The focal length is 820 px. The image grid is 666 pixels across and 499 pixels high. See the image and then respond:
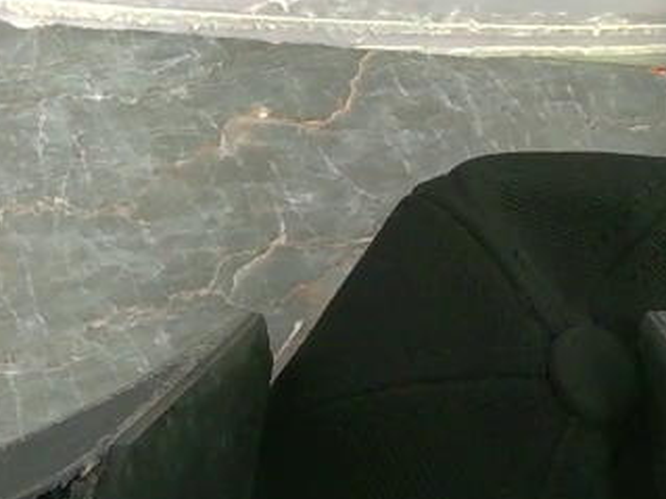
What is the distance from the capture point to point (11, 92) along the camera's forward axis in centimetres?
36.6

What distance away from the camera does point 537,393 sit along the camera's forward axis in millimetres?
133

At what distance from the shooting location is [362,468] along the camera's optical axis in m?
0.132

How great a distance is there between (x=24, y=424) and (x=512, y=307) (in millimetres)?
233

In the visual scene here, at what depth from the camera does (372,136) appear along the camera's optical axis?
413mm

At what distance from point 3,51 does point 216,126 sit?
9.3 centimetres

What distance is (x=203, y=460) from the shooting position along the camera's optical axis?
0.371 ft

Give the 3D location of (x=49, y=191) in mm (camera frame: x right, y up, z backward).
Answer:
(-115, 24, -355)

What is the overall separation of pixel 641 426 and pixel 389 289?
0.170 ft

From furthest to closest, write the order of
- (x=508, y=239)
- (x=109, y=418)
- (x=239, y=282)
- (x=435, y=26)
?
1. (x=435, y=26)
2. (x=239, y=282)
3. (x=508, y=239)
4. (x=109, y=418)

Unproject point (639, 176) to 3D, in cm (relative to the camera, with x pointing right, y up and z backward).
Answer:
(6.0, 1.4, -15.3)

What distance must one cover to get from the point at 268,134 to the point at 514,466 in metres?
0.290

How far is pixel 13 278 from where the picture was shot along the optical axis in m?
0.337

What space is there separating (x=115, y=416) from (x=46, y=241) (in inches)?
10.24

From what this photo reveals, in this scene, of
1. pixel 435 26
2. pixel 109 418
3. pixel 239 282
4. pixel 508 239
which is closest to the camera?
pixel 109 418

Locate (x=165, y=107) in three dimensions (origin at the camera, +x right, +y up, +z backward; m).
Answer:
(-0.075, 0.065, -0.385)

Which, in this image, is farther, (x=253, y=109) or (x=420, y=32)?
(x=420, y=32)

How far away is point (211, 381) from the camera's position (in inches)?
4.62

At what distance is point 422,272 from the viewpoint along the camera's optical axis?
0.494 feet

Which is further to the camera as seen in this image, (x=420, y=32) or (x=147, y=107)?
(x=420, y=32)

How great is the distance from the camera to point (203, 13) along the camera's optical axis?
15.52 inches

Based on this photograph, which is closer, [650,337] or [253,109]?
[650,337]

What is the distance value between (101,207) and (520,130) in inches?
8.81
